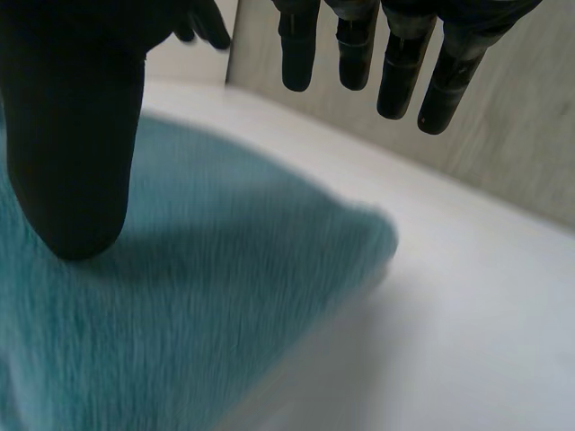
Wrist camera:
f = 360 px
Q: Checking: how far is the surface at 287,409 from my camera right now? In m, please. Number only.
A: 0.156
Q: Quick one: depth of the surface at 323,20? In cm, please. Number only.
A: 67.5
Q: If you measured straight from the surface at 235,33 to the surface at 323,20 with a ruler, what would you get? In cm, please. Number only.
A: 25.0
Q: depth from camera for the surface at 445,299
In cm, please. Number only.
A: 26.2
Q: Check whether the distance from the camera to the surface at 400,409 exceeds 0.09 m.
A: yes
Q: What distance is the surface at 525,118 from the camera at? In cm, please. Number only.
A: 49.9
